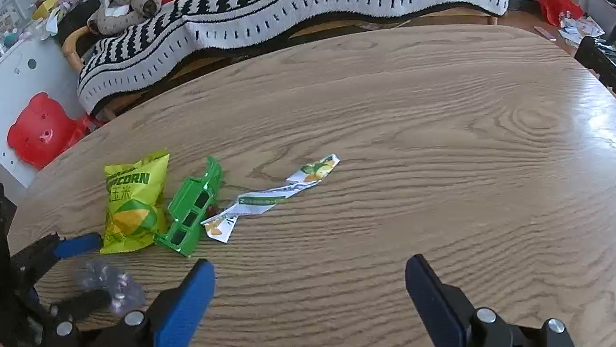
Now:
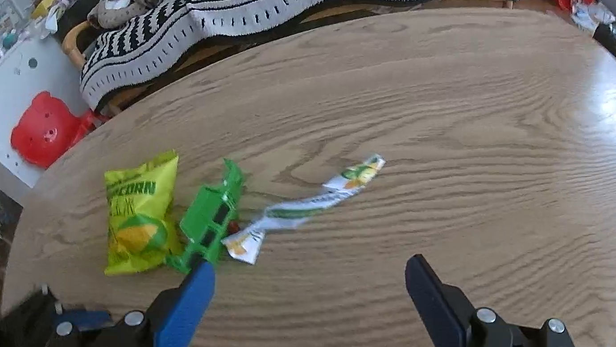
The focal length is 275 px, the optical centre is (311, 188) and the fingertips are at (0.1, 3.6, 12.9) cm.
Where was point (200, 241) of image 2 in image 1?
[183, 222]
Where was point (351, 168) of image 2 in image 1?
[310, 164]
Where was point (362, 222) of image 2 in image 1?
[317, 209]
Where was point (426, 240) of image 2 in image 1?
[370, 224]
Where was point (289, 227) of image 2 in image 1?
[257, 212]
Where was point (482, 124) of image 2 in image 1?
[432, 128]
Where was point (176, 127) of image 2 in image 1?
[168, 131]
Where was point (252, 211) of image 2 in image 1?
[228, 200]
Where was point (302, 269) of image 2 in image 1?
[266, 247]
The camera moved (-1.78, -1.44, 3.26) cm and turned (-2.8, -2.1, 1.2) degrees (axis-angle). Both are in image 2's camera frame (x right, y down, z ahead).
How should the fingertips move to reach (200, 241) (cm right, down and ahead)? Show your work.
Match in image 1: (183, 222)
Lens distortion: small
Corrected for the turn = (183, 222) rotated by (2.8, 2.1, -1.2) degrees = (196, 210)
Parallax in y = 210 - 241 = -31 px
Pixels from centre = 210 - 188 = 22 px
Depth = (focal length * move down - pixels from centre * move ahead) / parallax = (275 * (-1.44) - 22 * 3.26) / (-31) = (-396 - 71.72) / (-31) = -467.72 / (-31) = 15.1 cm
Right of the camera ≈ -6.5 cm
Down from the camera ≈ 3.1 cm
Offset = (right, down, depth) - fingertips = (-6.5, 3.1, 15.1) - (0.1, 3.6, 12.9) = (-6.6, -0.5, 2.2) cm
Would the fingertips close on that exact spot? no
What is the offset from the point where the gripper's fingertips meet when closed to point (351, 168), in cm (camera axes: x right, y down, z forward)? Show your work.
Match in image 1: (310, 164)
Lens distortion: small
Corrected for the turn = (310, 164) rotated by (2.8, 2.1, -1.2) degrees = (319, 150)
Parallax in x = 319 - 351 = -32 px
Pixels from centre = 319 - 311 = 8 px
Depth = (focal length * move right - pixels from centre * move ahead) / parallax = (275 * (-1.78) - 8 * 3.26) / (-32) = (-489.5 - 26.08) / (-32) = -515.58 / (-32) = 16.1 cm
Right of the camera = (x - centre x) * depth / focal length = (351 - 311) * 16.1 / 275 = 2.3 cm
Down from the camera = (y - centre y) * depth / focal length = (168 - 188) * 16.1 / 275 = -1.2 cm
Offset = (right, down, depth) - fingertips = (2.3, -1.2, 16.1) - (0.1, 3.6, 12.9) = (2.2, -4.8, 3.2) cm
Would the fingertips close on that exact spot? no
